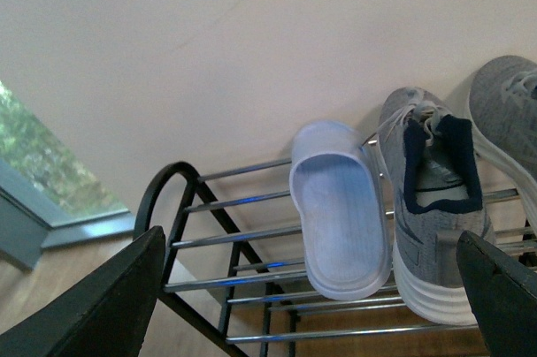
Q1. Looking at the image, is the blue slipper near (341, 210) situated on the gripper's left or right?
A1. Right

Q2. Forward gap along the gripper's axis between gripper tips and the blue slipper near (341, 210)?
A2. 22.7 cm

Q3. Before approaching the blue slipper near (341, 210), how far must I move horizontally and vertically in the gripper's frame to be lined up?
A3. 5.4 cm right / 16.8 cm down

